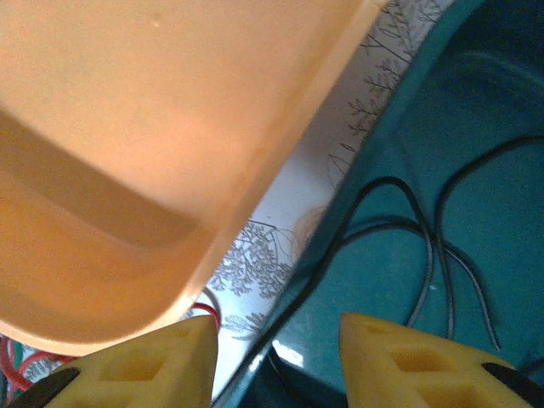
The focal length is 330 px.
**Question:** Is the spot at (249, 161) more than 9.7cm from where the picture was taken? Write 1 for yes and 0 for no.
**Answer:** 1

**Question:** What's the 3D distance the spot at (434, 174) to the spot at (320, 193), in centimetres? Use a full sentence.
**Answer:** From the spot at (434, 174) to the spot at (320, 193) it is 5cm.

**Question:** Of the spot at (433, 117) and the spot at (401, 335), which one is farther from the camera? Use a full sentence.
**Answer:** Of the spot at (401, 335) and the spot at (433, 117), the more distant from the viewpoint is the spot at (433, 117).

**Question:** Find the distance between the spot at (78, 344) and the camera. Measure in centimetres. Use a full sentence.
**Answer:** The photo places the spot at (78, 344) at a depth of 11cm.

